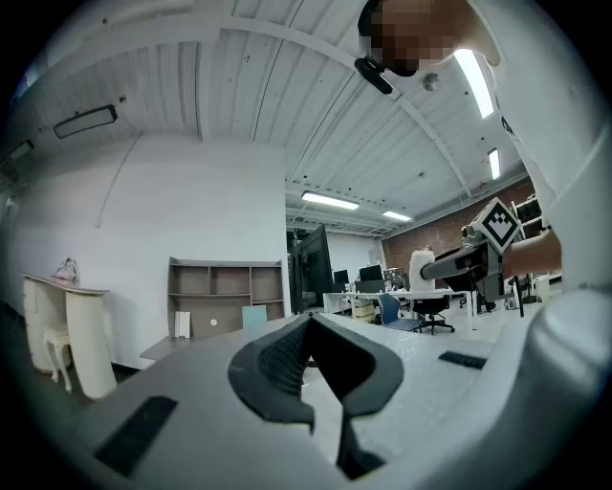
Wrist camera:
Prompt: Looking at this photo, is the surface at (207, 171) or the surface at (382, 215) farther from where the picture was taken?
Response: The surface at (382, 215).

Prompt: closest to cam between the surface at (341, 291) and the surface at (351, 259)?
Response: The surface at (341, 291).

Prompt: In three-dimensional space, how far apart are the surface at (274, 300) and the surface at (382, 215)?
Response: Around 4.27 m.

Prompt: What's the z-distance of the surface at (274, 300) from the camera?
Response: Around 1.11 m.

Prompt: Quick one: depth of the surface at (363, 314)?
Response: Around 3.03 m.

